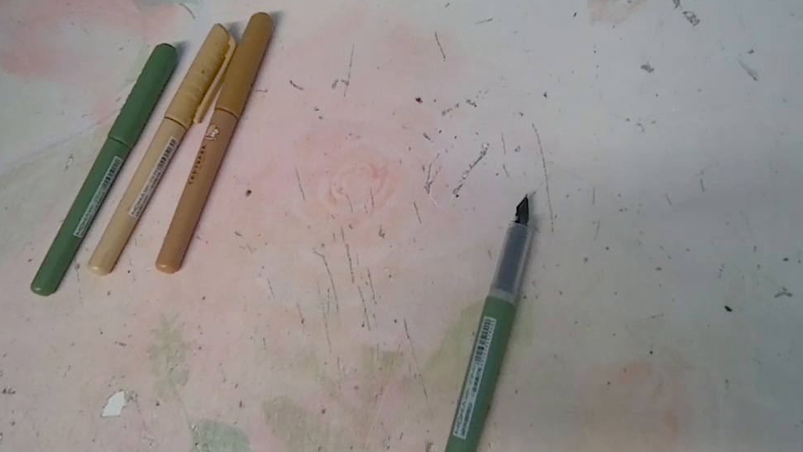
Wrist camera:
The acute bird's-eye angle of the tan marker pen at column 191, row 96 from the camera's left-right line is 67 deg.
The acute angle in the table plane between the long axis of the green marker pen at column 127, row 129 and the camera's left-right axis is 69 deg.
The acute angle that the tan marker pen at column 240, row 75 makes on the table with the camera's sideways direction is 74 deg.
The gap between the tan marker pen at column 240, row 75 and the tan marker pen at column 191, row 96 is 1 centimetre.
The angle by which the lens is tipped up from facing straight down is 26 deg.
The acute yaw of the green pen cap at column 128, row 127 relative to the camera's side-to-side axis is 69 deg.
